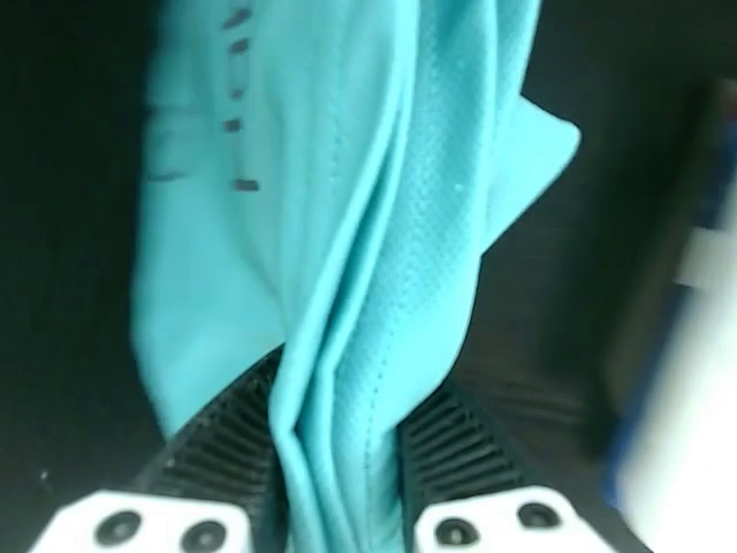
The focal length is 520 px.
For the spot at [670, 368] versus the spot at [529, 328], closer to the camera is the spot at [670, 368].
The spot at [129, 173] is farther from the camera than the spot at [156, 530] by 13.5 cm.
